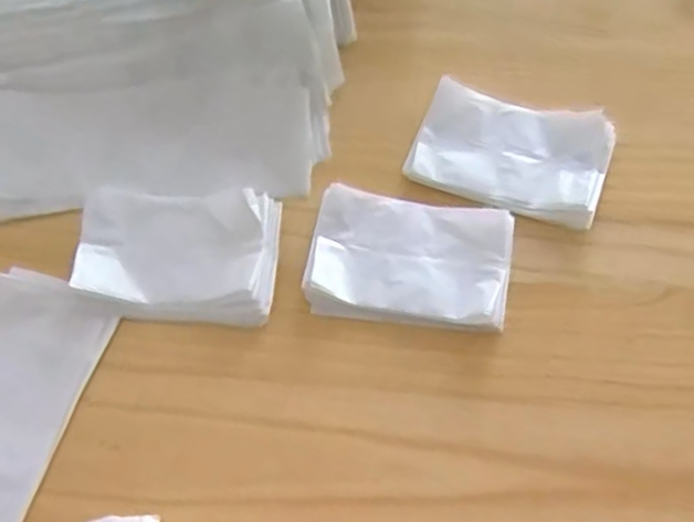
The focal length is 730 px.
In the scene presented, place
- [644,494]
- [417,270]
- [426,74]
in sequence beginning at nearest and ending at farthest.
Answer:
[644,494] < [417,270] < [426,74]

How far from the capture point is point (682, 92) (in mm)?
529

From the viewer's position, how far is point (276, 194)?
507 mm

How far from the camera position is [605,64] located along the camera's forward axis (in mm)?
546

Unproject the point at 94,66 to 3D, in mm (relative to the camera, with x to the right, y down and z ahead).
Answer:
(-179, -138, 516)

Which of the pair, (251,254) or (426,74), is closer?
(251,254)

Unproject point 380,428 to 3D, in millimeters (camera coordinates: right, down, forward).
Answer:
(21, 102, 444)

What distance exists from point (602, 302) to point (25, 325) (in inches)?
14.71

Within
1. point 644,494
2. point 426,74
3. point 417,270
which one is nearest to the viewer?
point 644,494

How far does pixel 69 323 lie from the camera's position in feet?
1.553

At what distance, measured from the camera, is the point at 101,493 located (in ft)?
1.440

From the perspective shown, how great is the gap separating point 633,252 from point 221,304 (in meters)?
0.274

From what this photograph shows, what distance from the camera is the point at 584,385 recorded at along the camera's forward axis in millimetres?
444

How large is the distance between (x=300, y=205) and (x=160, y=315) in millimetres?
120

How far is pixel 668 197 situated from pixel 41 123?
43.8 centimetres

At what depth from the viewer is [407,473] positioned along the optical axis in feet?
1.419

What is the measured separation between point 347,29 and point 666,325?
12.17 inches

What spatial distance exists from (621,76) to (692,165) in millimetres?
85

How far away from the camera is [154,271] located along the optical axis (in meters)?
0.488

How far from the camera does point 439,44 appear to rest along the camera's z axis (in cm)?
56.3

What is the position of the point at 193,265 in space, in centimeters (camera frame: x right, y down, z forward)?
(-10.3, 0.3, 48.7)

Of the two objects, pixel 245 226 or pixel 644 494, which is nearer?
pixel 644 494

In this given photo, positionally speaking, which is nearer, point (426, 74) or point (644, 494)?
point (644, 494)
